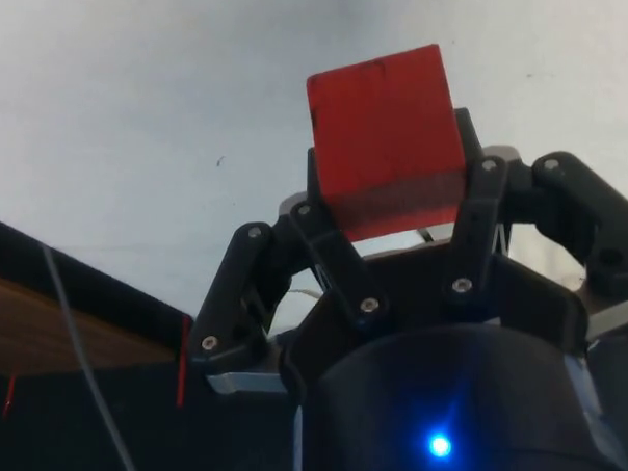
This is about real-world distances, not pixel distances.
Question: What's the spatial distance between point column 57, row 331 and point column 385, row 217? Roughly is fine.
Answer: My estimate is 911 mm.

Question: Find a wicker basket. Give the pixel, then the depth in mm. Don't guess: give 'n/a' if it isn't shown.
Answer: n/a

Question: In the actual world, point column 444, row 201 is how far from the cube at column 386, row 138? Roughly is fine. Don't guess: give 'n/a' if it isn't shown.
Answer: Best guess: 26 mm.

